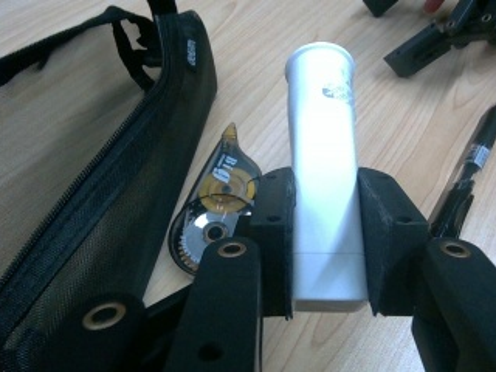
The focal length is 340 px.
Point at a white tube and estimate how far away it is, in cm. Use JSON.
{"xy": [321, 155], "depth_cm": 11.2}
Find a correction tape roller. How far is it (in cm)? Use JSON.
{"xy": [217, 202], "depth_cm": 17.8}
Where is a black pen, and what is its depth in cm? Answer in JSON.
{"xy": [471, 166], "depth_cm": 19.9}
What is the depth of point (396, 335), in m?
0.157
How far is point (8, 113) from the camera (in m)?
0.242
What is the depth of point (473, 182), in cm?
19.2
